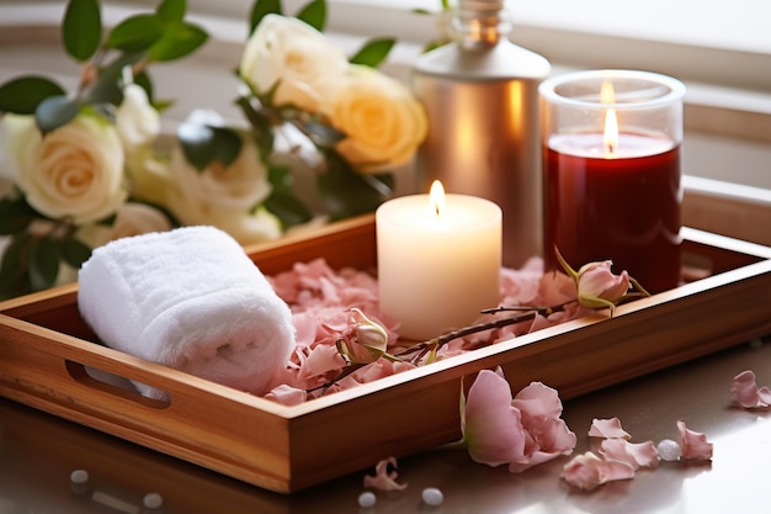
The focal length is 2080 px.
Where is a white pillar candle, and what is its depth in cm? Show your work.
Position in the image: (437, 261)
Opposite edges: (421, 339), (452, 195)
Span in the image = √((452 - 421)² + (339 - 195)²) = 147 px
Real span ≈ 8.3 cm
Distance = focal length × real span / span in the image = 2080 × 8.3 / 147 = 117.4 cm
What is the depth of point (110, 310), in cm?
110.9
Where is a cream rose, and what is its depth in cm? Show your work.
Position in the image: (223, 195)
Opposite edges: (169, 174), (280, 226)
Span in the image = √((280 - 169)² + (226 - 174)²) = 123 px
Real span ≈ 8.3 cm
Distance = focal length × real span / span in the image = 2080 × 8.3 / 123 = 140.4 cm
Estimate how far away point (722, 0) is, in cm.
148.4
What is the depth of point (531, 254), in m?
1.324
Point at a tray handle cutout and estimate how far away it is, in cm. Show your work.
Position in the image: (111, 385)
Opposite edges: (64, 365), (169, 406)
Span in the image = √((169 - 64)² + (406 - 365)²) = 113 px
Real span ≈ 6.0 cm
Distance = focal length × real span / span in the image = 2080 × 6.0 / 113 = 110.4 cm
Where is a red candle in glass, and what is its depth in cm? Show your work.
Position in the image: (615, 171)
Opposite edges: (602, 70), (642, 285)
Span in the image = √((642 - 602)² + (285 - 70)²) = 219 px
Real span ≈ 12.3 cm
Distance = focal length × real span / span in the image = 2080 × 12.3 / 219 = 116.8 cm
